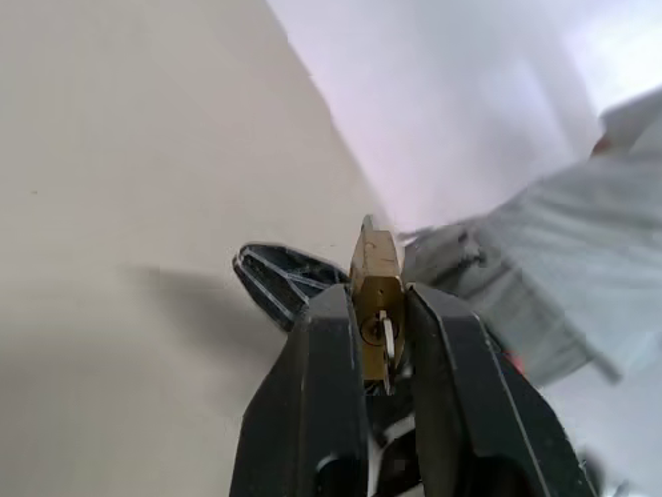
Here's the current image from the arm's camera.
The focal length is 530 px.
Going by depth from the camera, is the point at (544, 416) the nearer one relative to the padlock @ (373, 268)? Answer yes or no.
yes
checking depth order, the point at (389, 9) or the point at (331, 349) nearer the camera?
point at (331, 349)
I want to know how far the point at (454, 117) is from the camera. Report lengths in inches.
32.7
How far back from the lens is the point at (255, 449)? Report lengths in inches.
2.5
